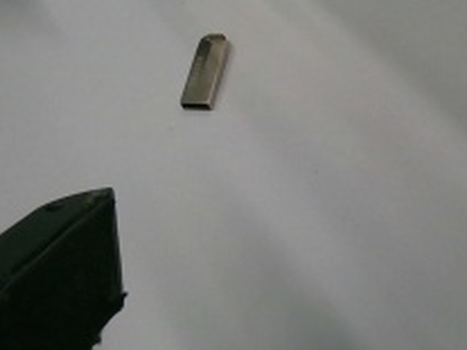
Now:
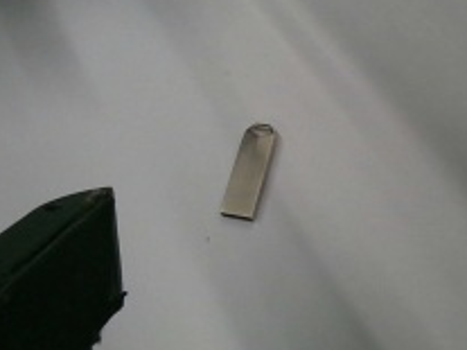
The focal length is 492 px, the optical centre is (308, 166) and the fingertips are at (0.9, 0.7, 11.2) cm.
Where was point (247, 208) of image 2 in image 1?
[204, 97]
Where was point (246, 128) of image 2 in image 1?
[200, 38]
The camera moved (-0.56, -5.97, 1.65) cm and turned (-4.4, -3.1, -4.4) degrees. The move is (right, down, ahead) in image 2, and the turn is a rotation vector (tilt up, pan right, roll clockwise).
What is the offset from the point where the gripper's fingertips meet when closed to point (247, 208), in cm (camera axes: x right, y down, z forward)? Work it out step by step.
Match in image 1: (204, 97)
Lens distortion: small
Corrected for the turn = (204, 97) rotated by (4.4, 3.1, 4.4) degrees = (237, 52)
Disparity in y = 52 - 208 = -156 px
Pixels from centre = 52 - 166 = -114 px
Depth = (focal length * move down - pixels from centre * move ahead) / disparity = (492 * (-5.97) - (-114) * 1.65) / (-156) = (-2937.24 - (-188.1)) / (-156) = -2749.14 / (-156) = 17.6 cm
Right of the camera = (x - centre x) * depth / focal length = (247 - 308) * 17.6 / 492 = -2.2 cm
Down from the camera = (y - centre y) * depth / focal length = (208 - 166) * 17.6 / 492 = 1.5 cm
From the fingertips = (right, down, depth) - fingertips = (-2.2, 1.5, 17.6) - (0.9, 0.7, 11.2) = (-3.1, 0.8, 6.4) cm
If I closed now, would that point be between the fingertips? no
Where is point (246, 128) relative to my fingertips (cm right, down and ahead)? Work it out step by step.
Match in image 1: (200, 38)
Lens distortion: small
Corrected for the turn = (200, 38) rotated by (4.4, 3.1, 4.4) degrees = (237, -9)
Disparity in y = -9 - 128 = -137 px
Pixels from centre = -9 - 166 = -175 px
Depth = (focal length * move down - pixels from centre * move ahead) / disparity = (492 * (-5.97) - (-175) * 1.65) / (-137) = (-2937.24 - (-288.75)) / (-137) = -2648.49 / (-137) = 19.3 cm
Right of the camera = (x - centre x) * depth / focal length = (246 - 308) * 19.3 / 492 = -2.4 cm
Down from the camera = (y - centre y) * depth / focal length = (128 - 166) * 19.3 / 492 = -1.5 cm
From the fingertips = (right, down, depth) - fingertips = (-2.4, -1.5, 19.3) - (0.9, 0.7, 11.2) = (-3.3, -2.2, 8.1) cm
If I closed now, would that point be between the fingertips? no
